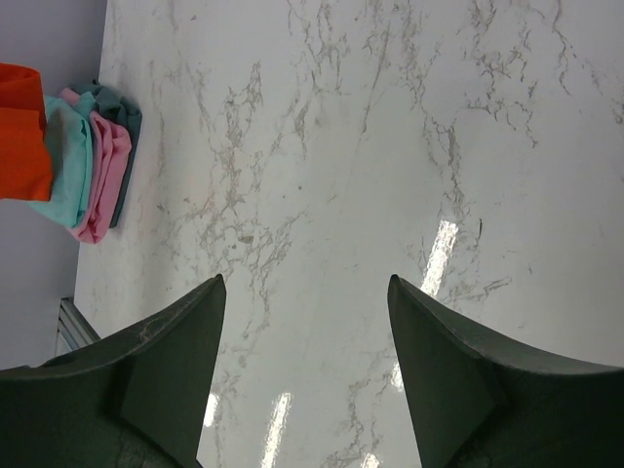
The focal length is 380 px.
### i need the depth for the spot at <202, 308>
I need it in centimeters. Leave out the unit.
11.9

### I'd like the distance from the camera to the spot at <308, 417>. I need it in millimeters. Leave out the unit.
356

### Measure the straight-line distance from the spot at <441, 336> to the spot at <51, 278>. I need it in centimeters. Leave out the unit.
90.2

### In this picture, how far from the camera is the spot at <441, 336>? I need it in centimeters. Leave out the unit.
9.1

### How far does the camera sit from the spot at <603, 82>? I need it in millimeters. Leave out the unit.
212

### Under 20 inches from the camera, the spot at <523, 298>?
Yes

